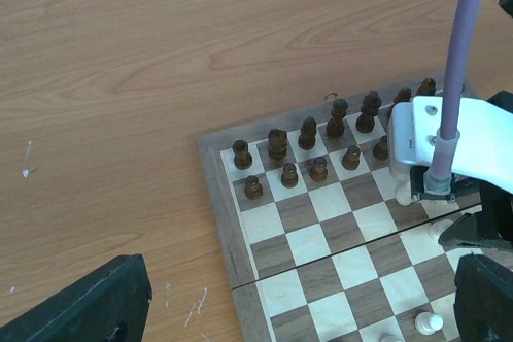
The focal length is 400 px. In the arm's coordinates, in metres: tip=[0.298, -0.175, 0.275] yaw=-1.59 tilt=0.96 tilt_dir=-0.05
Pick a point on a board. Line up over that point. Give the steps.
Board: pixel (321, 257)
Going straight down, the gripper lands at: (286, 340)
Error right in the picture ≈ 0.028 m
Error up in the picture ≈ 0.062 m
Picture right, in the arm's axes = (cos(yaw), sin(yaw)) = (cos(-1.59), sin(-1.59)) = (-0.019, -1.000)
Picture up, in the arm's axes = (-sin(yaw), cos(yaw)) = (1.000, -0.019)
Move = error right × picture right + error up × picture up = 0.028 × (-0.019, -1.000) + 0.062 × (1.000, -0.019) = (0.061, -0.029) m
Goal = tip + move = (0.298, -0.175) + (0.061, -0.029) = (0.359, -0.204) m
Length of the move = √(0.061² + (-0.029)²) = 0.068 m
Lined up to begin with (within 0.02 m)? 0.068 ≥ 0.02, so no
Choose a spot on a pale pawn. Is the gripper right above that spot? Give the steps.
Pale pawn: pixel (428, 322)
Going straight down, the gripper lands at: (286, 340)
Error right in the picture ≈ 0.106 m
Error up in the picture ≈ 0.012 m
Picture right, in the arm's axes = (cos(yaw), sin(yaw)) = (cos(-1.59), sin(-1.59)) = (-0.019, -1.000)
Picture up, in the arm's axes = (-sin(yaw), cos(yaw)) = (1.000, -0.019)
Move = error right × picture right + error up × picture up = 0.106 × (-0.019, -1.000) + 0.012 × (1.000, -0.019) = (0.010, -0.106) m
Goal = tip + move = (0.298, -0.175) + (0.010, -0.106) = (0.308, -0.281) m
Length of the move = √(0.010² + (-0.106)²) = 0.106 m
Lined up (within 0.02 m)? 0.106 ≥ 0.02, so no
